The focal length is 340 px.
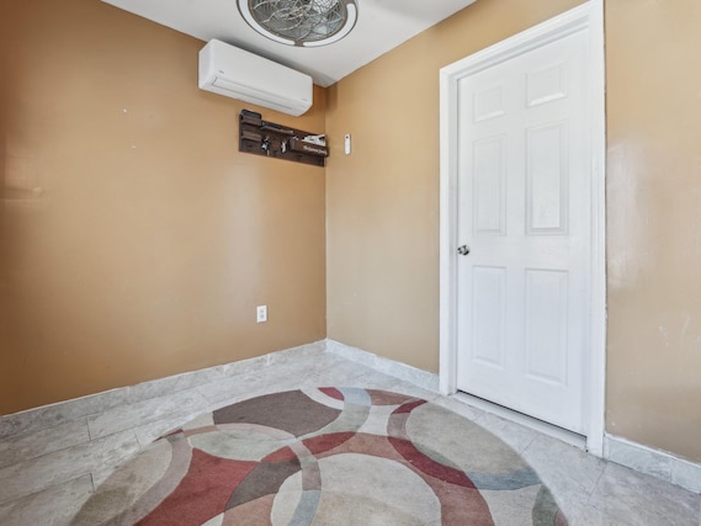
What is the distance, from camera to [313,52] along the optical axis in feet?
8.10

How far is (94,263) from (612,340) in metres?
2.70

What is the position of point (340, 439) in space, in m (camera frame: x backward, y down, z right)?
(-1.66, 0.86, -0.04)

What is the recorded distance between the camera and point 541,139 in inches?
69.2

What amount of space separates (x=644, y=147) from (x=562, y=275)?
0.65 metres

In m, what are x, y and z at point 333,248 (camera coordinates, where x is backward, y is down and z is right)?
(-3.00, -0.13, -0.14)

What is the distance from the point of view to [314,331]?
9.79 feet

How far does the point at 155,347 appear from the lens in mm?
2222

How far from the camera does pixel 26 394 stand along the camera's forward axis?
6.01ft

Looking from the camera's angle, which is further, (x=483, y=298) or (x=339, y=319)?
(x=339, y=319)

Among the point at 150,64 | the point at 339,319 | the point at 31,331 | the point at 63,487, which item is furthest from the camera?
the point at 339,319

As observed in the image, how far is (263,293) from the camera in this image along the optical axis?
2690 mm

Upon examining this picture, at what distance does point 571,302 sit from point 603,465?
711 millimetres

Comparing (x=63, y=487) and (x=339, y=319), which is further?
(x=339, y=319)

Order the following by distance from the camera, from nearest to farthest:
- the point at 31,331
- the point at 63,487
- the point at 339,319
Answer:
the point at 63,487 < the point at 31,331 < the point at 339,319

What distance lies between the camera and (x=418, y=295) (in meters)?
2.33

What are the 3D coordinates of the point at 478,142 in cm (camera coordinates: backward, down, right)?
(-203, -72, 77)

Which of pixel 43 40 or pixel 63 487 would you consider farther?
pixel 43 40

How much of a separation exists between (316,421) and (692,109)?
2151mm

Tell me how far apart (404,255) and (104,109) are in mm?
2023

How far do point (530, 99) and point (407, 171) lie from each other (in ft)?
2.76

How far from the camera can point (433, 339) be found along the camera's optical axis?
2241mm

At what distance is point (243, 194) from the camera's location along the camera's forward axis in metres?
2.57
